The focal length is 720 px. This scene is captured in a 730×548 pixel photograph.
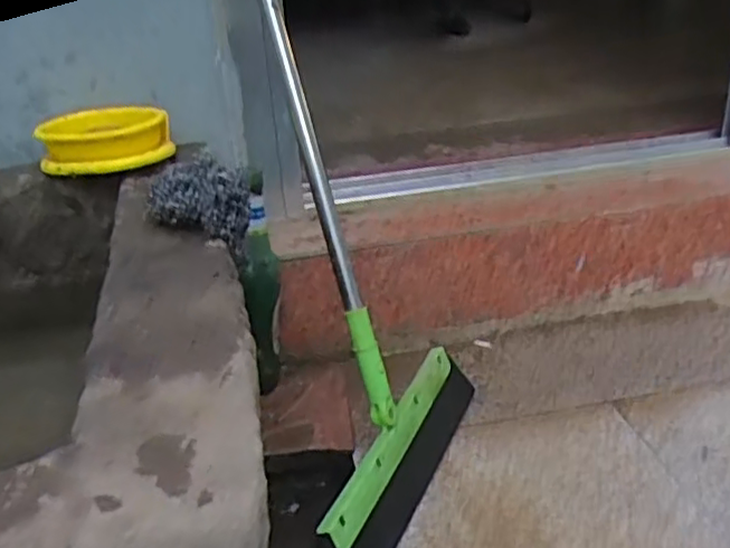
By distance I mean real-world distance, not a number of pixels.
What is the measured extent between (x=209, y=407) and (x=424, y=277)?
56.5 cm

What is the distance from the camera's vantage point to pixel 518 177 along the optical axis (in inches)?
38.57

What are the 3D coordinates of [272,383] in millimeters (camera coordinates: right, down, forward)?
(-108, 127, 842)

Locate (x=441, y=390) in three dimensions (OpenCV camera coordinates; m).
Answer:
(0.082, 0.126, 0.783)

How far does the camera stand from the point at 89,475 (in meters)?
0.321

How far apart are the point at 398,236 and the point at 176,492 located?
24.10 inches

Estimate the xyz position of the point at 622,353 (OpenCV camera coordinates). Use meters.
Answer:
(0.311, 0.097, 0.876)

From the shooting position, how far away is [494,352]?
909mm

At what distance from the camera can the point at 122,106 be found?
0.731 metres

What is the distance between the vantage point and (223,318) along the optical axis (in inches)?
16.86

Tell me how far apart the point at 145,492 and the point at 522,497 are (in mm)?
465

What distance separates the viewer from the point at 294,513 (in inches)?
31.11

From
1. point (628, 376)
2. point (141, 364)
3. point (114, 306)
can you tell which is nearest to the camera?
point (141, 364)

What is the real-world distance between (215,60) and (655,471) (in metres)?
0.621

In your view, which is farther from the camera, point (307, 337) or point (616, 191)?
point (616, 191)

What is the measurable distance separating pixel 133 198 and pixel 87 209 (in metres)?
0.100

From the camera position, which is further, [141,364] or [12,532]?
[141,364]

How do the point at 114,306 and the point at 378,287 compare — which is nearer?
the point at 114,306

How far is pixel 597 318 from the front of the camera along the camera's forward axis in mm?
952

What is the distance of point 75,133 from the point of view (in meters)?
0.680

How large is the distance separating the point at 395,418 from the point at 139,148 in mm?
351

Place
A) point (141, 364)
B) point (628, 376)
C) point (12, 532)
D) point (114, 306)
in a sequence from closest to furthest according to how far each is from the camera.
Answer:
point (12, 532) < point (141, 364) < point (114, 306) < point (628, 376)

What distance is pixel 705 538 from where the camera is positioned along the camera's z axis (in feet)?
2.073
